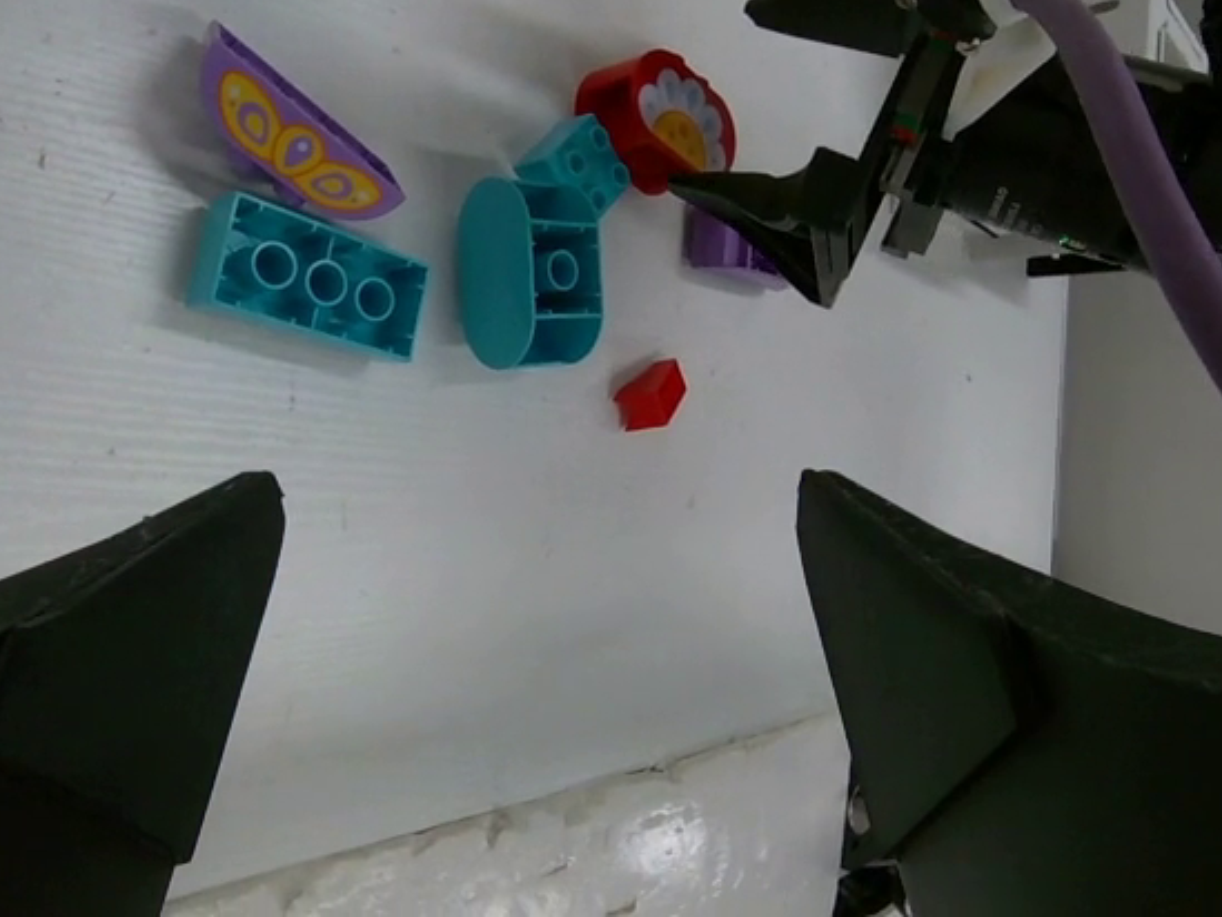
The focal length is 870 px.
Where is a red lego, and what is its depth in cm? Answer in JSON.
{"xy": [653, 395], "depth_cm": 34.9}
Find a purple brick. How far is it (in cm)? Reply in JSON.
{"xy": [281, 136], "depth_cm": 22.8}
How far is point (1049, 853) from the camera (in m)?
0.073
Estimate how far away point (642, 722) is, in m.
0.373
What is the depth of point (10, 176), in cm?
21.4
